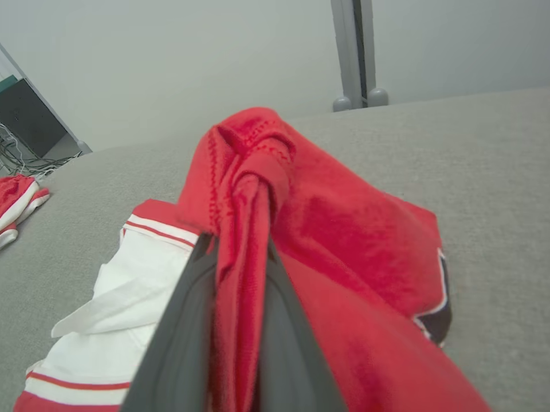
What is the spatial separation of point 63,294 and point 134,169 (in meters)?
0.207

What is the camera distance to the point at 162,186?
325mm

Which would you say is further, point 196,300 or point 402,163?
point 402,163

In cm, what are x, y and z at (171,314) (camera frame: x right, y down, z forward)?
(-2.4, 2.5, 6.1)

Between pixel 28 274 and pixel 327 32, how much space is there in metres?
0.602

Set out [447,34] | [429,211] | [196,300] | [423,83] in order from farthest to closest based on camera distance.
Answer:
[423,83]
[447,34]
[429,211]
[196,300]

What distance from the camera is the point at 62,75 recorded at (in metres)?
0.751

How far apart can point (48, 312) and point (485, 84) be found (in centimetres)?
73.8

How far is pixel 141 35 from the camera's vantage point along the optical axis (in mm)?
604

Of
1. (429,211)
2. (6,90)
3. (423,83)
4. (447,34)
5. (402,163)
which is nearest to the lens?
(429,211)

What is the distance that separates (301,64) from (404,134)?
0.375m

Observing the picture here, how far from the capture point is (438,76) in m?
0.547

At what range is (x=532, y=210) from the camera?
0.188m

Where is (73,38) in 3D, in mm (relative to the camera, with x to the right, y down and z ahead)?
(-531, -445, 651)

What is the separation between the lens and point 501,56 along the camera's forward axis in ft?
1.640

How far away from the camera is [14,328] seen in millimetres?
233

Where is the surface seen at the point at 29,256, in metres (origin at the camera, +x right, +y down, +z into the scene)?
(-0.306, 0.064, 0.305)

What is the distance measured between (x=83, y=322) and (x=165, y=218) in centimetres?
10.5

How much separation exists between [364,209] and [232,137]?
6.4cm

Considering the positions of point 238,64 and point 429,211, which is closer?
point 429,211

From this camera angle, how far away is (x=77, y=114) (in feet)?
2.832

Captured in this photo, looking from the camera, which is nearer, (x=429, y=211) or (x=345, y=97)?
(x=429, y=211)

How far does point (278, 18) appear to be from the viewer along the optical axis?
521 mm
